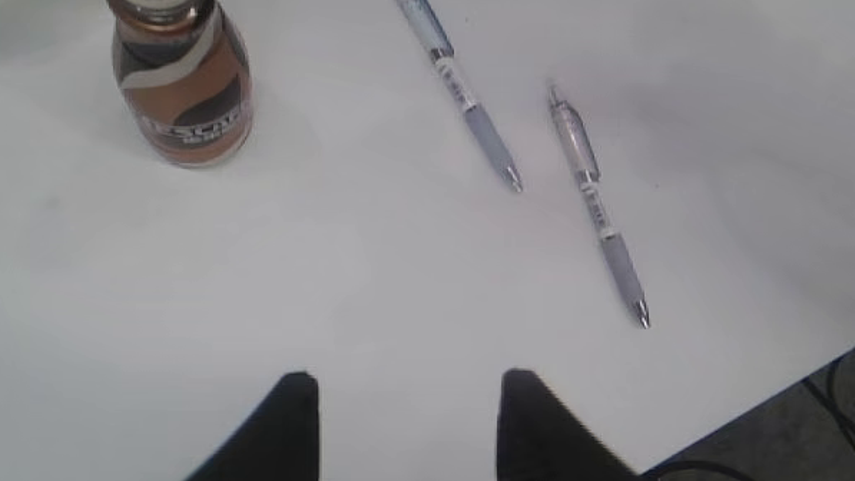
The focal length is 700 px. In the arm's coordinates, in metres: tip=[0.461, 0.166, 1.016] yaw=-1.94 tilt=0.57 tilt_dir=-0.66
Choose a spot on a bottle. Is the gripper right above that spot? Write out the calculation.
Bottle: pixel (182, 67)
Spot straight below the gripper: (312, 381)
Offset right in the image: about -0.062 m
Offset up in the image: about 0.123 m
Image right, in the arm's axes = (cos(yaw), sin(yaw)) = (cos(-1.94), sin(-1.94)) = (-0.361, -0.933)
Image up, in the arm's axes = (-sin(yaw), cos(yaw)) = (0.933, -0.361)
Move = offset right * image right + offset up * image up = -0.062 * (-0.361, -0.933) + 0.123 * (0.933, -0.361) = (0.137, 0.013) m
Target = tip + move = (0.461, 0.166) + (0.137, 0.013) = (0.598, 0.179) m
Length of the move = sqrt(0.137^2 + 0.013^2) = 0.138 m
Lined up (within 0.02 m)? 0.138 >= 0.02, so no
